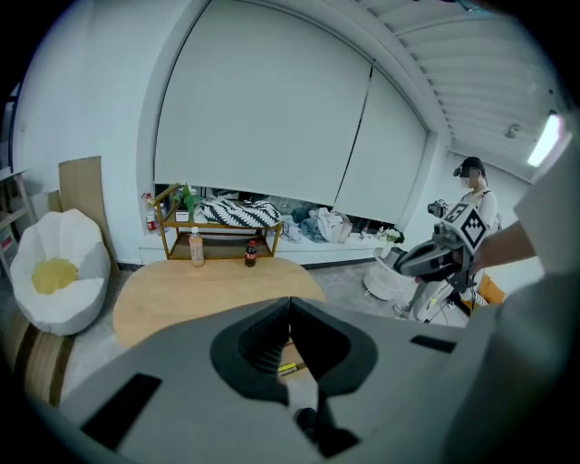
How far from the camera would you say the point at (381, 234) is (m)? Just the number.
2.082
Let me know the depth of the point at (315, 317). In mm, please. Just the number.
76
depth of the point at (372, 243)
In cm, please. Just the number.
191.4
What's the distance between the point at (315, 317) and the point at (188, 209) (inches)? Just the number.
31.7
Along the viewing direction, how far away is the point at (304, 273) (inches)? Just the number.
33.2
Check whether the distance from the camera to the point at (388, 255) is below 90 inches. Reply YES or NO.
YES
